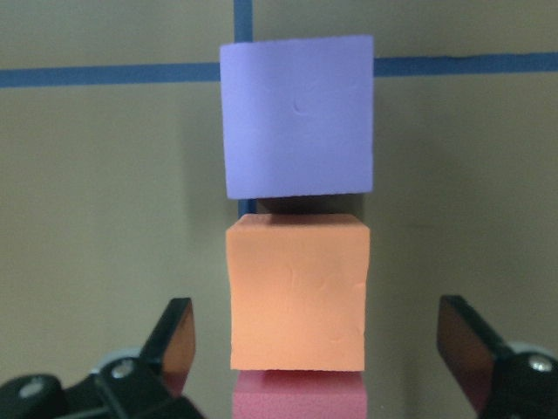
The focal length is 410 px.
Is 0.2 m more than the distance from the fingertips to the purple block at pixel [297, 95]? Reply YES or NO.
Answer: YES
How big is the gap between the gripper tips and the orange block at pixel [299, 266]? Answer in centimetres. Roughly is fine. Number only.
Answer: 2
